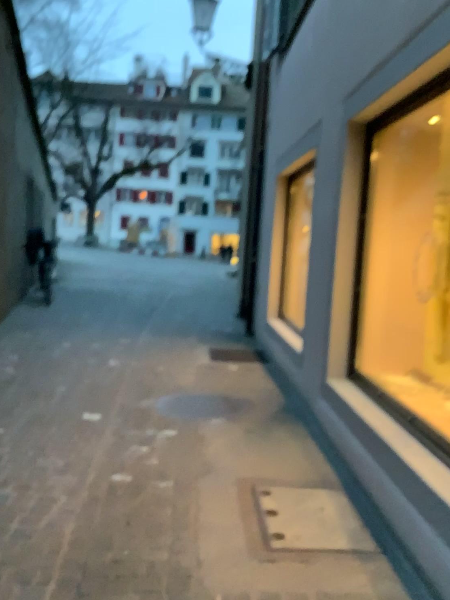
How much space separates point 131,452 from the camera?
12.5 feet

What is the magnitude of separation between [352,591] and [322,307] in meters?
2.31

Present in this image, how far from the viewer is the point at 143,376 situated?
16.4ft

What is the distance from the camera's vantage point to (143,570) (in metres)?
2.51

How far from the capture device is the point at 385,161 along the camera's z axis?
13.8ft

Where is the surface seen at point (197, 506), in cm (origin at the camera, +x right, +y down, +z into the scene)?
(-13, 97, 308)

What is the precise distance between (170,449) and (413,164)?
2350 millimetres

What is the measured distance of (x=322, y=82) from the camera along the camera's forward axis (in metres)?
4.76

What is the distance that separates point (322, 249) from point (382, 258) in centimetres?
44

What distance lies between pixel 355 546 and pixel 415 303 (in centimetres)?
189

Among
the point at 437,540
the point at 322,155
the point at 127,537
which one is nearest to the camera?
the point at 437,540

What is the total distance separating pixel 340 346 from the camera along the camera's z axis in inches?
170

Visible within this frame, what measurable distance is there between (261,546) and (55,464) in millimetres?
1341

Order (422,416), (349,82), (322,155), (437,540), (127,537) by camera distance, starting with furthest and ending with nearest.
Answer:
(322,155), (349,82), (422,416), (127,537), (437,540)

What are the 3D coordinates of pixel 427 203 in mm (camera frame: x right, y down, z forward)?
(1310, -620, 4152)

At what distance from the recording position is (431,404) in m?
3.18

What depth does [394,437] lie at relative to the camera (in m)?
3.03

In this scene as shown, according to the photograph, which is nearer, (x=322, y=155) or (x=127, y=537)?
(x=127, y=537)

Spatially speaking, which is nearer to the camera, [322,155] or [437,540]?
[437,540]

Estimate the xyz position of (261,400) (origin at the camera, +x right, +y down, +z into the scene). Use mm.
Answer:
(270, 743, 4810)

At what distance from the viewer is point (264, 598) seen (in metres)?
2.31

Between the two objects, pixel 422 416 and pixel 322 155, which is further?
pixel 322 155

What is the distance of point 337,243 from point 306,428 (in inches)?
49.6
